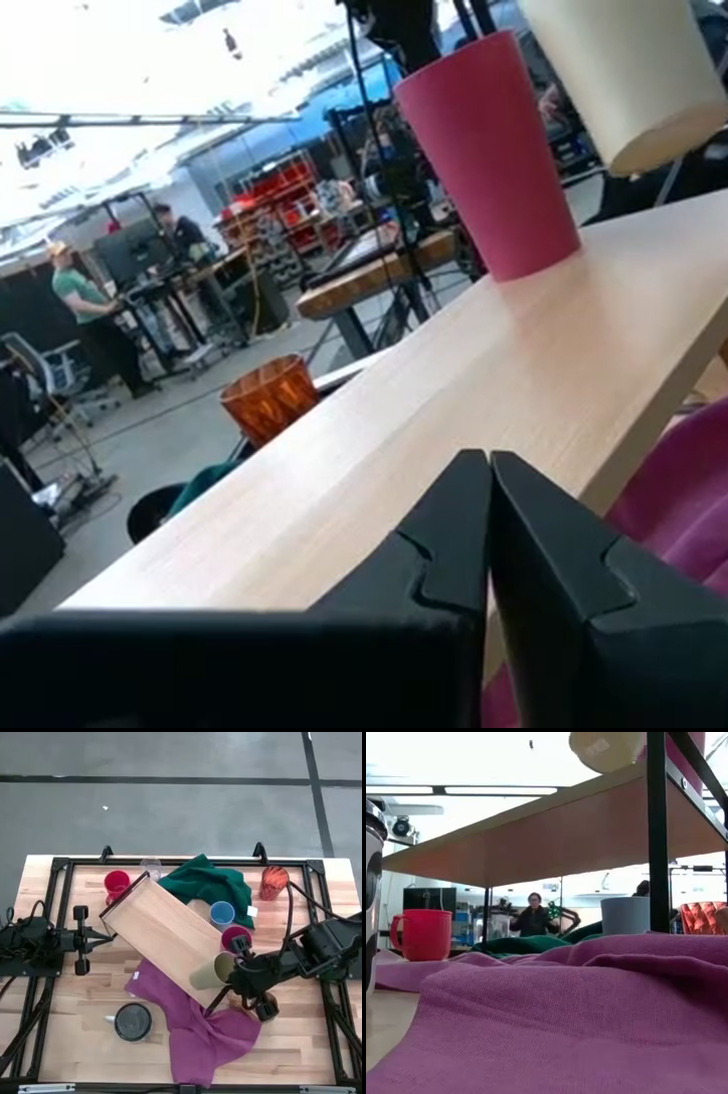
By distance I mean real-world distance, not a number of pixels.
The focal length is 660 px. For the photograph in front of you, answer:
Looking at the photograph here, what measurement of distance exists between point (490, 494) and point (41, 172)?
17.697 feet

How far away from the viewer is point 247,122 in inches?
201.28

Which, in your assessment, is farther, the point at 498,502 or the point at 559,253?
the point at 559,253

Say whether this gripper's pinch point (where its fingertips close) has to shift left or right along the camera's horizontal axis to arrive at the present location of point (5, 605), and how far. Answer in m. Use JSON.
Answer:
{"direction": "left", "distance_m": 1.644}

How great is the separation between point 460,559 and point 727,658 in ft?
0.11

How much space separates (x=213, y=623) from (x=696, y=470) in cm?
38.5

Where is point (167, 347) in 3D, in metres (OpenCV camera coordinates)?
(-1.562, -0.136, 5.478)

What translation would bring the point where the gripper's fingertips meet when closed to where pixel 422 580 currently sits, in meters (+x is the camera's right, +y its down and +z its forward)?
(-0.017, 0.001, -0.045)

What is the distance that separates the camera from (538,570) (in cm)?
7.1

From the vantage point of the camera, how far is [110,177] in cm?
506.3

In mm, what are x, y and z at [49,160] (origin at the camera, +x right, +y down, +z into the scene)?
(-2166, -1413, 4814)

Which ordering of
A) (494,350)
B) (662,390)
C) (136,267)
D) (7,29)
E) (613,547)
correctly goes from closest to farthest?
1. (613,547)
2. (662,390)
3. (494,350)
4. (7,29)
5. (136,267)

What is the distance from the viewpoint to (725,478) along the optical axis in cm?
34.1

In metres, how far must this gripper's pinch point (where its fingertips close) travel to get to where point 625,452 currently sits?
0.08

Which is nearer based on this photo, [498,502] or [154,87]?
[498,502]

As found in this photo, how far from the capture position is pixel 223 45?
16.194 feet

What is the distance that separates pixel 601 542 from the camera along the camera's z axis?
0.07 meters

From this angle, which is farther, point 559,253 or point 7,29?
point 7,29

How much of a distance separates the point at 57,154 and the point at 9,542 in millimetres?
2799

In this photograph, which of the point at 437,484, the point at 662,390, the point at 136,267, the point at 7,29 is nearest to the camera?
the point at 437,484

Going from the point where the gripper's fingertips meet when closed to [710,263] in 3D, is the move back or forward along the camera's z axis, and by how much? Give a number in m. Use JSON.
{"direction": "forward", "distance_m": 0.138}

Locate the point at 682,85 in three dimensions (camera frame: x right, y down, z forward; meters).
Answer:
(0.145, -0.127, 0.283)

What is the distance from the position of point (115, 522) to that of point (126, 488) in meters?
0.29

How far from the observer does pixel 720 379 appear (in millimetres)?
446

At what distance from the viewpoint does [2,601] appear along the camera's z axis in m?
3.15

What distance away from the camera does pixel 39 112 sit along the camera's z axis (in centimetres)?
462.4

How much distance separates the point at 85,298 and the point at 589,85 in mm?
5011
